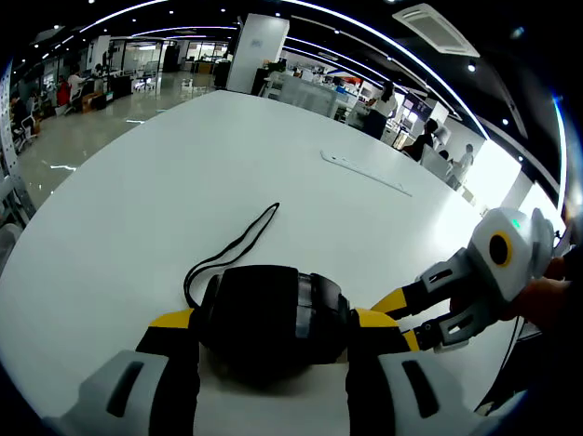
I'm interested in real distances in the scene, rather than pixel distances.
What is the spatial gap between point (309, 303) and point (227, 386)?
100mm

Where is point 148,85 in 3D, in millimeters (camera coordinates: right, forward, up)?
(-3636, 3232, 3503)

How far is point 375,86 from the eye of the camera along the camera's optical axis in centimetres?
486.7

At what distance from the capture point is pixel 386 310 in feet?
0.459

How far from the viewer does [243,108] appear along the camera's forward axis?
1.946ft

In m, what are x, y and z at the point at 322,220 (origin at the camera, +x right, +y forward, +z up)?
(0.043, 0.269, -0.004)

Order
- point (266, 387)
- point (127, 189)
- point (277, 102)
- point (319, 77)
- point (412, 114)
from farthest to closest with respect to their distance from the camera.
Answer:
1. point (319, 77)
2. point (412, 114)
3. point (277, 102)
4. point (127, 189)
5. point (266, 387)

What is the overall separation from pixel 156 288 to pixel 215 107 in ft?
1.934

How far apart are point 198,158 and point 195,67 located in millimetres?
6772

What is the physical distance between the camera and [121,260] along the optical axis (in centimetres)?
13.0

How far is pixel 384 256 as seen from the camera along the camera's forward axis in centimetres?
26.0

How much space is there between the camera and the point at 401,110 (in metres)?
2.978

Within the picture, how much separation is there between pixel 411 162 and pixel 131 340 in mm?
1256

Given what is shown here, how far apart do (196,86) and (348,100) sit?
369.9 centimetres

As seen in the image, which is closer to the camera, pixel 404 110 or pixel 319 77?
pixel 404 110

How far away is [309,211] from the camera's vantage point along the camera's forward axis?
0.274 metres

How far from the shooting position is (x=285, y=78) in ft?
4.408

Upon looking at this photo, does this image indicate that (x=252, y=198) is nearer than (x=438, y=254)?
Yes

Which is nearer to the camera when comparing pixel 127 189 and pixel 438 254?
pixel 127 189

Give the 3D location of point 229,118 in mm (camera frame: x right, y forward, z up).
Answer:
(-164, 468, 271)

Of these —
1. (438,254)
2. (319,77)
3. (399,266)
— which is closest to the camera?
(399,266)

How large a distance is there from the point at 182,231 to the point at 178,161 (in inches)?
5.76

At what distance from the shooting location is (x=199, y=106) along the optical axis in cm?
50.2
